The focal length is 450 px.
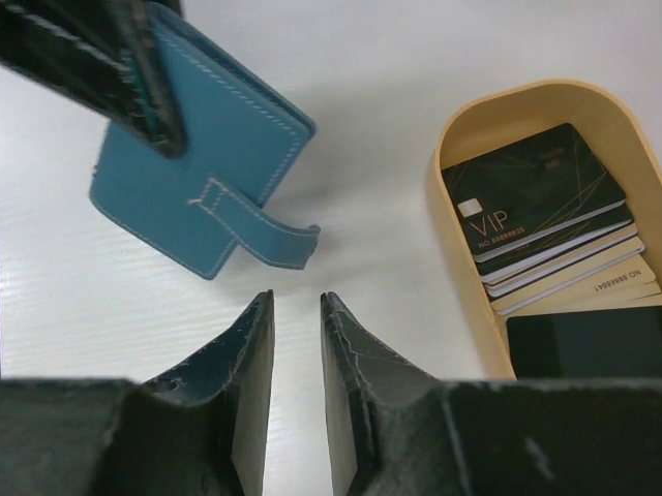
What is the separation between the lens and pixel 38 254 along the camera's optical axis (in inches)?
10.35

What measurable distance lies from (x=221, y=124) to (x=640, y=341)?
21.9 cm

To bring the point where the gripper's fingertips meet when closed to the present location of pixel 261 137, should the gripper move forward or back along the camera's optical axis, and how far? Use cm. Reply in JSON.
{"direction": "forward", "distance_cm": 2.3}

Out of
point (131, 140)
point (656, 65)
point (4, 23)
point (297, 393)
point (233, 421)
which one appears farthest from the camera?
point (656, 65)

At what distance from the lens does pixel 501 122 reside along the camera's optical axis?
249mm

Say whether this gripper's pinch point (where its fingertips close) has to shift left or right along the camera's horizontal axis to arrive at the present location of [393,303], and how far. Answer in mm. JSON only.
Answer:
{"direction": "right", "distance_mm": 46}

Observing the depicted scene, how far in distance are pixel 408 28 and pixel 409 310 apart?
17.9 cm

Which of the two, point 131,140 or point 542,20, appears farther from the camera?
point 542,20

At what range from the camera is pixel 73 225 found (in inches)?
10.49

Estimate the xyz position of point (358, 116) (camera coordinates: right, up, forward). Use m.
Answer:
(0.016, 0.081, 0.277)

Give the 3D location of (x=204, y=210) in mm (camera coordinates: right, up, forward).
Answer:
(-56, 17, 193)

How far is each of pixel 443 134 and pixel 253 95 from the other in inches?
4.08

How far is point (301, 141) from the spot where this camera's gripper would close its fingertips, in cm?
6.2

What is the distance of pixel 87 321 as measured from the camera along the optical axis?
9.98 inches

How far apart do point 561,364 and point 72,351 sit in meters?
0.263

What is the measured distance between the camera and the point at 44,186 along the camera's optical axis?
27.3 cm

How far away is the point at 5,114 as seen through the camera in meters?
0.285

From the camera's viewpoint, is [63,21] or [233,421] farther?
[63,21]

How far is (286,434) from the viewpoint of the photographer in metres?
0.238

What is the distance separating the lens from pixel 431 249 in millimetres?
258

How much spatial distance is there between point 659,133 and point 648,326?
0.119 m

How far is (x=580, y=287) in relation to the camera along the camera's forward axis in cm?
23.4

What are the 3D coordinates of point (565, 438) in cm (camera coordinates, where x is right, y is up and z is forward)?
(1.6, -1.3, 3.2)

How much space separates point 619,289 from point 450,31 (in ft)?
0.594

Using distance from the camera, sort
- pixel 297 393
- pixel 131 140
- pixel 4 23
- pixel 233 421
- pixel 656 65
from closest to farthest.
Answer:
pixel 233 421 < pixel 4 23 < pixel 131 140 < pixel 297 393 < pixel 656 65

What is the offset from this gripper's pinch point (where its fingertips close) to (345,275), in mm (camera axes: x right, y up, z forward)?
(20, 2, 107)

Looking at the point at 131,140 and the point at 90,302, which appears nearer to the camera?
the point at 131,140
